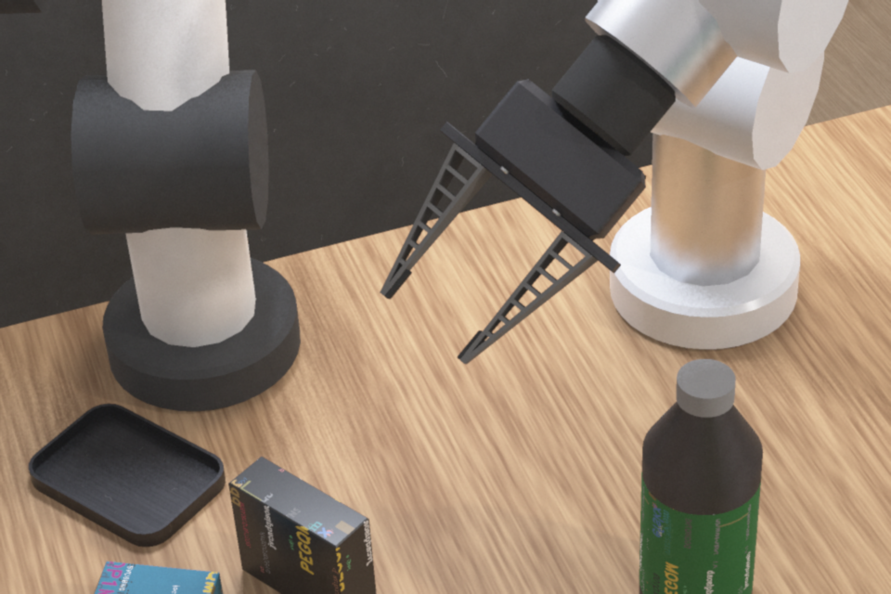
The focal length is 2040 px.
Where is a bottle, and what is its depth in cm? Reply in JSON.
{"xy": [700, 490], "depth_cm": 104.9}
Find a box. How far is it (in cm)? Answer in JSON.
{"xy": [299, 535], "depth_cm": 111.1}
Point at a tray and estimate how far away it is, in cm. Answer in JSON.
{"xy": [127, 474], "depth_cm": 123.9}
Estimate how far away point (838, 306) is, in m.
1.33
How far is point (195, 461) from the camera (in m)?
1.25
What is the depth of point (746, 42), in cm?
98.5
